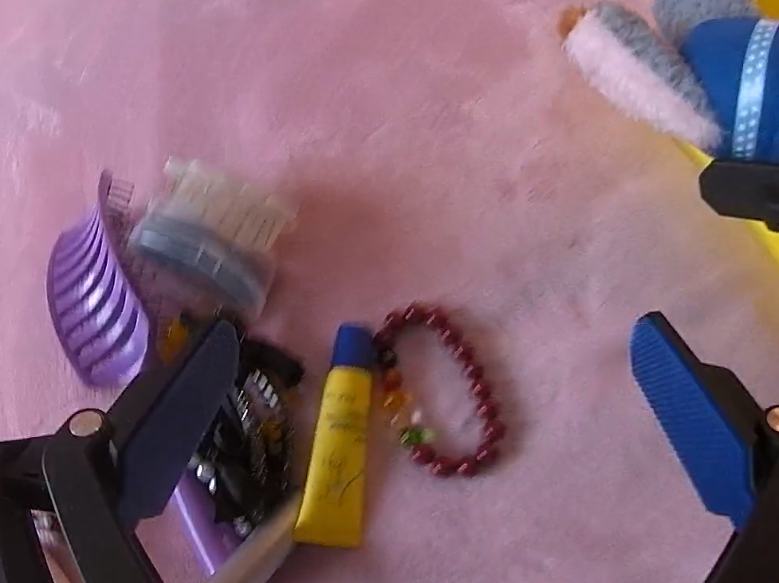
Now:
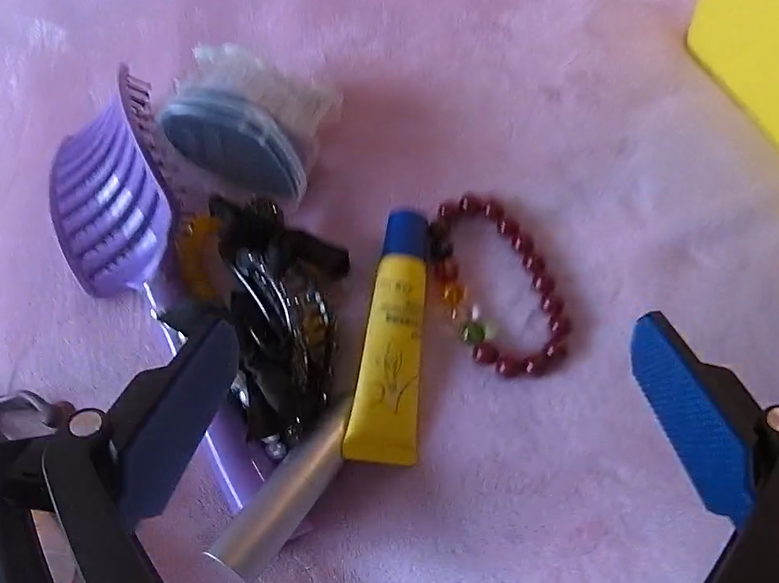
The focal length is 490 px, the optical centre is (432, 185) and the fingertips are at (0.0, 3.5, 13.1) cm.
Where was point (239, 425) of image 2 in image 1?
[209, 505]
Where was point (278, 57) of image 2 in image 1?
[246, 158]
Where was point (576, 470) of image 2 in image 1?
[503, 560]
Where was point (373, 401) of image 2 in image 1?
[320, 495]
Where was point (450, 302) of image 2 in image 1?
[392, 408]
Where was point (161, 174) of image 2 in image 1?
[139, 286]
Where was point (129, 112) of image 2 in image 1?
[109, 225]
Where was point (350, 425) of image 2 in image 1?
[301, 514]
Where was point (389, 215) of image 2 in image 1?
[338, 328]
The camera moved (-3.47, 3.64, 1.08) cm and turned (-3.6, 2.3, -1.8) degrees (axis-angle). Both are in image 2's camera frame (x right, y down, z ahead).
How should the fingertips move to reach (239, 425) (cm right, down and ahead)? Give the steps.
In image 1: (209, 505)
Lens distortion: too large to triangulate
Depth by eye ≈ 15.1 cm
Right of the camera ≈ -6.9 cm
Down from the camera ≈ 8.7 cm
Offset = (right, down, depth) − fingertips = (-6.9, 8.7, 15.1) − (0.0, 3.5, 13.1) = (-6.9, 5.2, 2.0) cm
Between the fingers? no
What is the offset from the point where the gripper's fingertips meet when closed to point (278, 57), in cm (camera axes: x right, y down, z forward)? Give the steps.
In image 1: (246, 158)
Lens distortion: too large to triangulate
Depth by eye ≈ 27.2 cm
Right of the camera ≈ -9.1 cm
Down from the camera ≈ -7.5 cm
Offset = (right, down, depth) − fingertips = (-9.1, -7.5, 27.2) − (0.0, 3.5, 13.1) = (-9.1, -11.0, 14.1) cm
Between the fingers? no
